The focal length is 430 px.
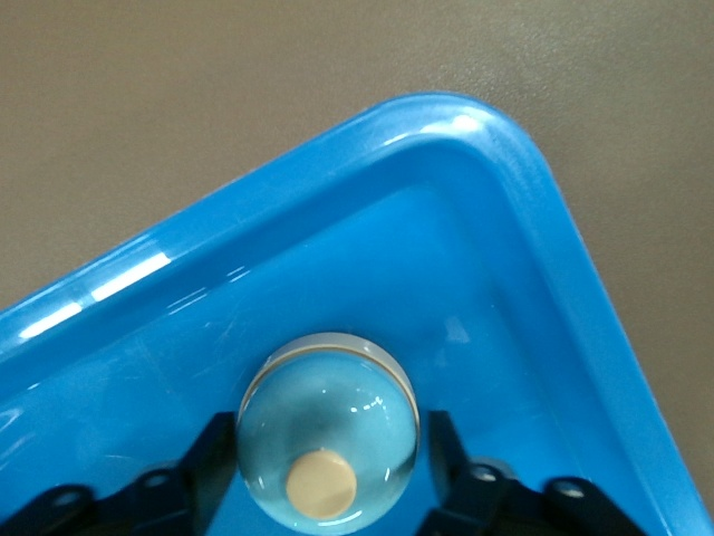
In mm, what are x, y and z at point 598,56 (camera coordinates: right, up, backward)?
(82, 74, -147)

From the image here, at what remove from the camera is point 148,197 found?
6.14 inches

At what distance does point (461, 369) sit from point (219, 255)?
0.095 meters

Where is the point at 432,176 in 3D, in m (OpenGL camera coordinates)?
(0.024, 0.030, -0.141)

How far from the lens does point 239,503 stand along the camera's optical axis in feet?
0.553

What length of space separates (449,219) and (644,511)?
0.116 meters

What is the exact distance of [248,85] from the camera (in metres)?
0.150

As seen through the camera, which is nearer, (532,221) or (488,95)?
(532,221)

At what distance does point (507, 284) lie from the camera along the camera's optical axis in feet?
0.482

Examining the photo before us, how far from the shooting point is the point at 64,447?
0.166 meters

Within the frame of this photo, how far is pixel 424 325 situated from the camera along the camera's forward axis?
158 mm

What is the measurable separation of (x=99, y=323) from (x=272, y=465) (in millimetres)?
71

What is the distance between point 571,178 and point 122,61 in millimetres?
164

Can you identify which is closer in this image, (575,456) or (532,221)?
(532,221)

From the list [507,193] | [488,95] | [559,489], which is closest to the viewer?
[559,489]

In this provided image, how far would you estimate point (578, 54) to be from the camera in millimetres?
147

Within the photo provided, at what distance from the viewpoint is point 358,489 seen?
0.414 feet
